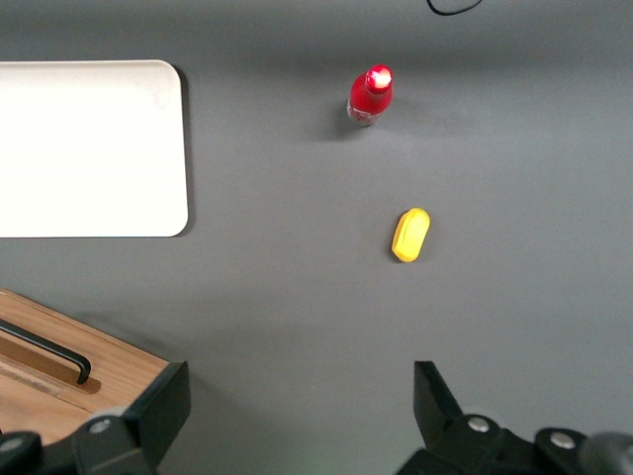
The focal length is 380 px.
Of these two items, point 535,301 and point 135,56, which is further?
point 535,301

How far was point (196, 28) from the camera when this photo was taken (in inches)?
21.95

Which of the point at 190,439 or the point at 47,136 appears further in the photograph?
the point at 190,439

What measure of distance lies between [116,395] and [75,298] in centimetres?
17.8

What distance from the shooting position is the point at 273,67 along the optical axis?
566mm

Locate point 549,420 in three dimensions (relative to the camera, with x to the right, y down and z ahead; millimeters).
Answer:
(393, 313, 649)

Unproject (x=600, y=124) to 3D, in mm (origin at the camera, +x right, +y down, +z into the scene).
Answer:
(428, -174, 576)

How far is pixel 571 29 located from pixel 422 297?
457 mm

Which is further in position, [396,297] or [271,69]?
[396,297]

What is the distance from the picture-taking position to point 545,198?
1.944 ft

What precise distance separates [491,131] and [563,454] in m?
0.576

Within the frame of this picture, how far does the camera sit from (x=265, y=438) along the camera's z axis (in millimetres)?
653

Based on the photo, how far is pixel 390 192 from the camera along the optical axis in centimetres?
59.2

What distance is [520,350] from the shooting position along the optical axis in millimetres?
629

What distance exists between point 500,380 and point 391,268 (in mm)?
272

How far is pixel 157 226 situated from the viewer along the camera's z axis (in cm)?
59.8

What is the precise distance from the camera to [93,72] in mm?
566

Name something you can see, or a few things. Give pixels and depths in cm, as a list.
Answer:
- tray [90,148]: 58.2 cm
- bottle [371,94]: 43.5 cm
